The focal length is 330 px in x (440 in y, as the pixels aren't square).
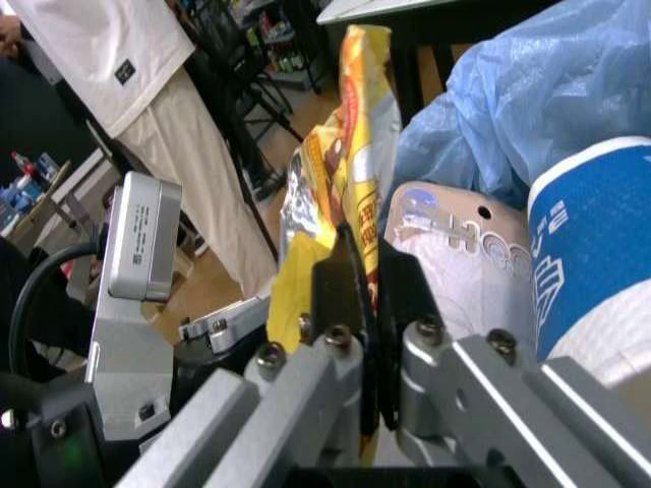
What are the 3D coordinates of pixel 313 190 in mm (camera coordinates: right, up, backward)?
(-4, 16, -131)

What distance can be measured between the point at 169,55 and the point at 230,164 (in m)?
0.30

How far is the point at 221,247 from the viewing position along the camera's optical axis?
45.03 inches

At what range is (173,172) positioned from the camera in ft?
3.28

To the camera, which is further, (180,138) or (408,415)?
(180,138)

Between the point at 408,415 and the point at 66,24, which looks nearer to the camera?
the point at 408,415

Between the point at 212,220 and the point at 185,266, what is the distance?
93.0 centimetres

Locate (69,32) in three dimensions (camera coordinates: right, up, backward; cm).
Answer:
(-62.0, 38.9, -78.9)

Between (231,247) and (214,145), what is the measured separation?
26.6 cm

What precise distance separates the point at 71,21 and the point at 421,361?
3.409 feet

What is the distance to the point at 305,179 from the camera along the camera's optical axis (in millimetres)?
135

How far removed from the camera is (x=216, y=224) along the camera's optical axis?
3.613ft

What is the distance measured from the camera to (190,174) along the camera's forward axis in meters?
1.02

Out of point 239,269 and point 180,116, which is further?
point 239,269

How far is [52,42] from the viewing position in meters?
0.79

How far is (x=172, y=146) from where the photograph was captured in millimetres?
967

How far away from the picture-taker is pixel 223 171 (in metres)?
1.07

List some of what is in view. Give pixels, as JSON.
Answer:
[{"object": "flat white pouch", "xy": [447, 245]}, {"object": "yellowish wrapper", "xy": [348, 153]}]
